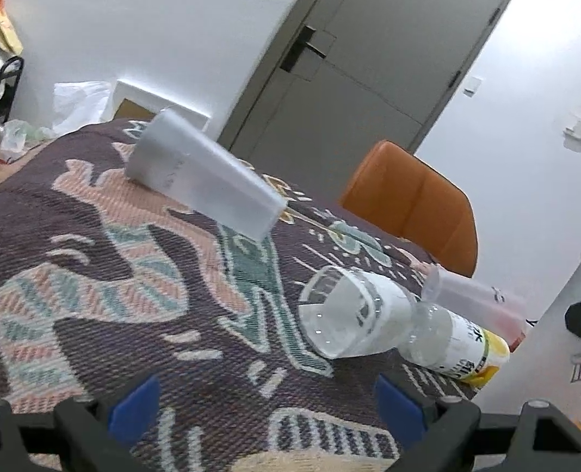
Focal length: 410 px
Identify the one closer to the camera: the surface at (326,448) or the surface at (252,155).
The surface at (326,448).

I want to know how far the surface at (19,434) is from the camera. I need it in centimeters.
7 cm.

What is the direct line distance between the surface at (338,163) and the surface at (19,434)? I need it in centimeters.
197 cm.

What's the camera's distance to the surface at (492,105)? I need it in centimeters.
158 cm.

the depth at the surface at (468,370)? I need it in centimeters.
36 cm.

